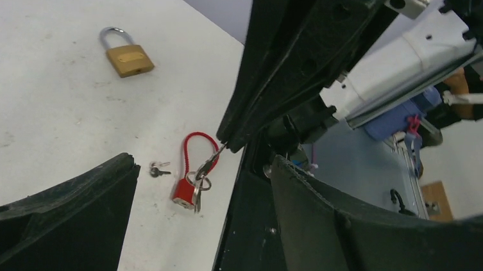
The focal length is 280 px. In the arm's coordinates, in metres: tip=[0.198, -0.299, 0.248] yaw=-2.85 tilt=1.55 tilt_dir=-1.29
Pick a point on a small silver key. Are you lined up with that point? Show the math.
Small silver key: at (156, 172)
Going straight down, the gripper lands at: (100, 252)
Error right in the picture: about 0.050 m
Error up in the picture: about 0.114 m
Picture right, in the arm's axes = (cos(yaw), sin(yaw)) = (cos(-2.85), sin(-2.85)) = (-0.958, -0.287)
Picture up, in the arm's axes = (-sin(yaw), cos(yaw)) = (0.287, -0.958)
Move = error right * picture right + error up * picture up = 0.050 * (-0.958, -0.287) + 0.114 * (0.287, -0.958) = (-0.015, -0.124) m
New position = tip + move = (0.198, -0.299) + (-0.015, -0.124) = (0.183, -0.423) m
Length of the move = sqrt((-0.015)^2 + (-0.124)^2) = 0.125 m
Lined up (within 0.02 m)? 0.125 >= 0.02, so no
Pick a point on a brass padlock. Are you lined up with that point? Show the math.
Brass padlock: at (127, 57)
Going straight down, the gripper lands at: (100, 252)
Error right in the picture: about -0.035 m, ignoring height (the point only appears right of the landing spot because of the viewpoint)
Error up in the picture: about 0.294 m
Picture right, in the arm's axes = (cos(yaw), sin(yaw)) = (cos(-2.85), sin(-2.85)) = (-0.958, -0.287)
Picture up, in the arm's axes = (-sin(yaw), cos(yaw)) = (0.287, -0.958)
Move = error right * picture right + error up * picture up = -0.035 * (-0.958, -0.287) + 0.294 * (0.287, -0.958) = (0.118, -0.272) m
New position = tip + move = (0.198, -0.299) + (0.118, -0.272) = (0.316, -0.571) m
Length of the move = sqrt(0.118^2 + (-0.272)^2) = 0.296 m
Lined up (within 0.02 m)? 0.296 >= 0.02, so no
